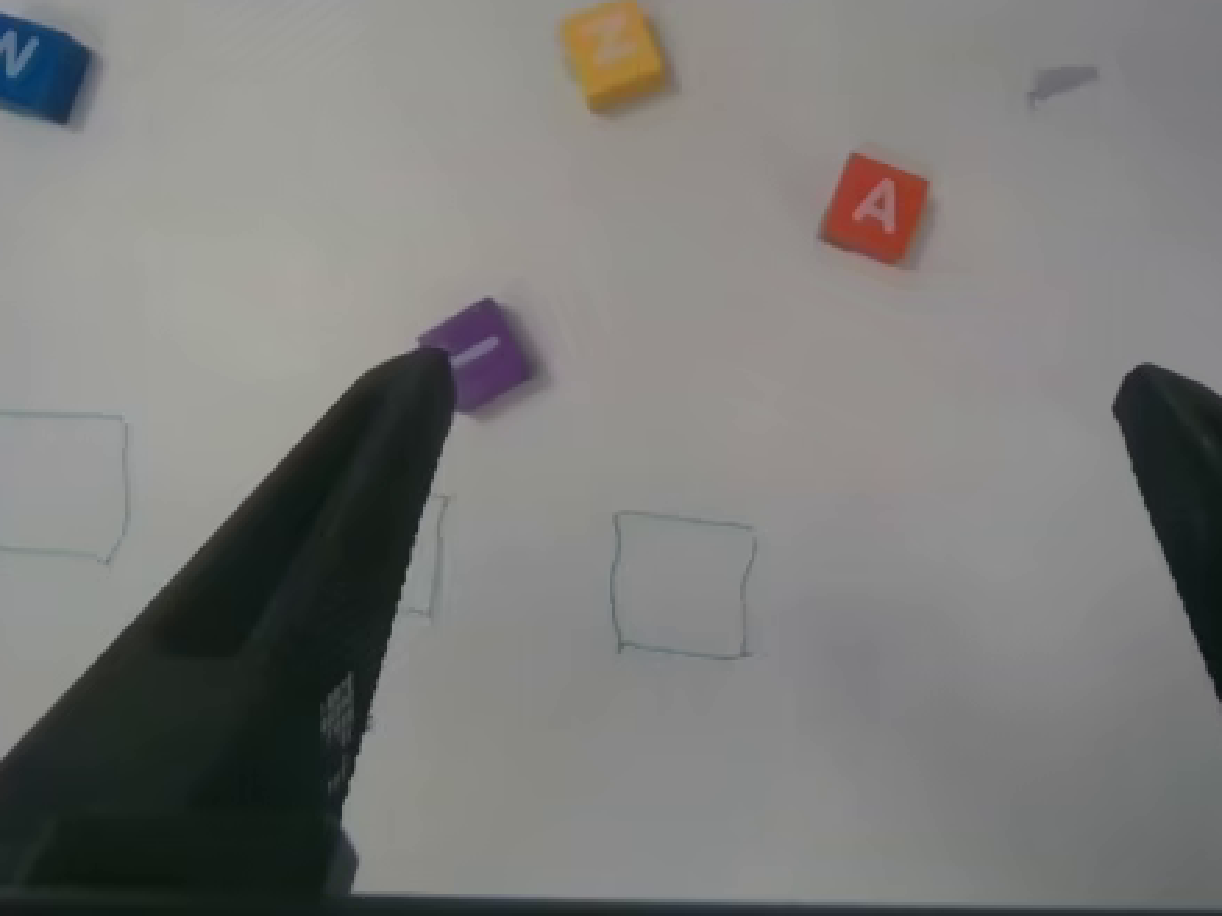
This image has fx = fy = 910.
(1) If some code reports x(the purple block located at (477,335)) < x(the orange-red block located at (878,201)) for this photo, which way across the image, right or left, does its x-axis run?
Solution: Right
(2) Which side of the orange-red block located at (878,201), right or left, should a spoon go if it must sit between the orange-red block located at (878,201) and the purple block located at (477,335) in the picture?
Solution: Left
